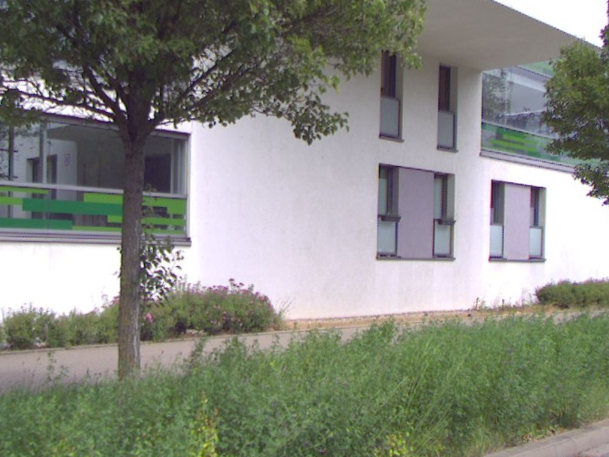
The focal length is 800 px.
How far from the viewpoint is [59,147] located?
18.4 metres

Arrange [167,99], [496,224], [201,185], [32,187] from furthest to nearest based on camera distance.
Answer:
[496,224] > [201,185] > [32,187] > [167,99]

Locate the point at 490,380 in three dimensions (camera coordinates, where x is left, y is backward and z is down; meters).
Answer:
(-1.51, -6.87, 1.22)

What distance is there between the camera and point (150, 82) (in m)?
5.52

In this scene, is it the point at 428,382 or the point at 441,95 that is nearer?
the point at 428,382

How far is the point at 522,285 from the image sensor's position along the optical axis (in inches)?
1005

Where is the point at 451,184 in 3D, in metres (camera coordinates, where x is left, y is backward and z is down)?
(-3.94, -22.83, -1.13)

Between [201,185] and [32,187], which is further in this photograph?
[201,185]

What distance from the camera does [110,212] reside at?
1417cm

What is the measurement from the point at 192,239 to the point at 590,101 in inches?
288

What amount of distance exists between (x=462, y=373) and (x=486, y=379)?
1.11 m

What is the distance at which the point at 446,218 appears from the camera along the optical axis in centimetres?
2201

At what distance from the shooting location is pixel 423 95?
2144 centimetres

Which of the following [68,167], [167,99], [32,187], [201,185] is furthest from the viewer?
[68,167]

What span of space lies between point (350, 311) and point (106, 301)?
707 cm

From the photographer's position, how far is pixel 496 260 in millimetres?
24308

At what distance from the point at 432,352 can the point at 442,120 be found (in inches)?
662

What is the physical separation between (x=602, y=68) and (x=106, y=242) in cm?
880

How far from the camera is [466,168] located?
23077 millimetres

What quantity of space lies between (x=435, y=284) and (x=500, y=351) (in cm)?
1428

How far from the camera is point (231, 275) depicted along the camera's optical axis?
16.2 metres

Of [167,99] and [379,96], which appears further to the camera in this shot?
[379,96]

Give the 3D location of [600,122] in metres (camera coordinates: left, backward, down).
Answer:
(-4.94, -14.52, -1.70)
